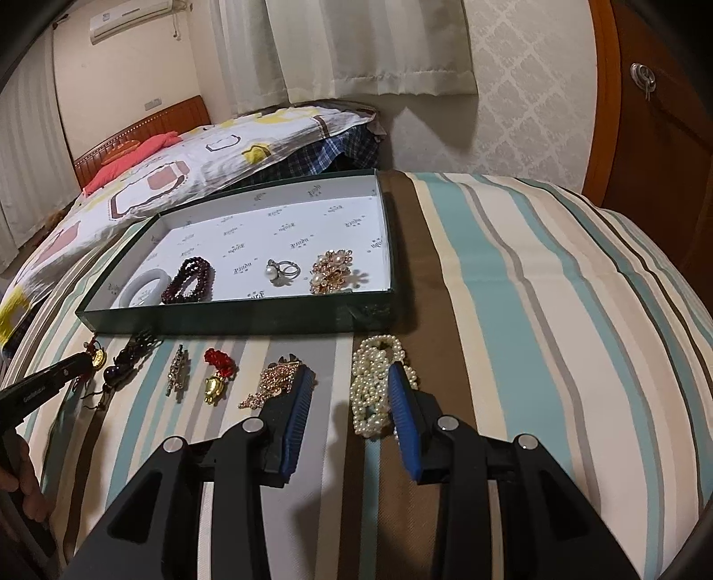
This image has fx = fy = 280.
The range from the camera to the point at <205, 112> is 187 centimetres.
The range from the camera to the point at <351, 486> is 11 centimetres.
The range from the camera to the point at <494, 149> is 60 centimetres.
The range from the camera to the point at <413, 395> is 9 centimetres.
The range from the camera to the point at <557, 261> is 20 centimetres.
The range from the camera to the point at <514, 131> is 52 centimetres.
